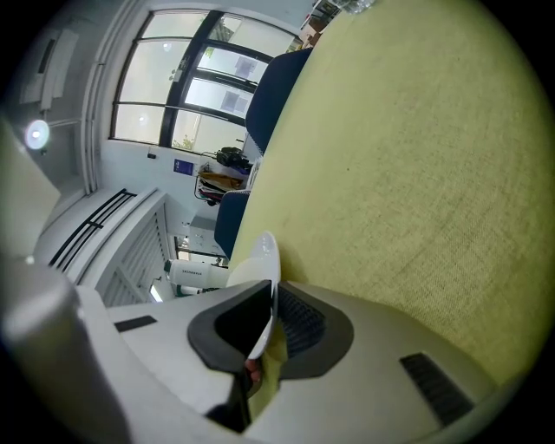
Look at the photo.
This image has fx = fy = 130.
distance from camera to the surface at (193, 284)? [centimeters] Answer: 39.3 cm
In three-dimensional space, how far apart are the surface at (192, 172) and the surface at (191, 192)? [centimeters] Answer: 52.6 cm
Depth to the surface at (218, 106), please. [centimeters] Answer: 218.4 cm
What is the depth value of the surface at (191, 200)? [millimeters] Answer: 2949 mm
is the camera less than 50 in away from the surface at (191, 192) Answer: No
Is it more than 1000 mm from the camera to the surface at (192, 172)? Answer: Yes
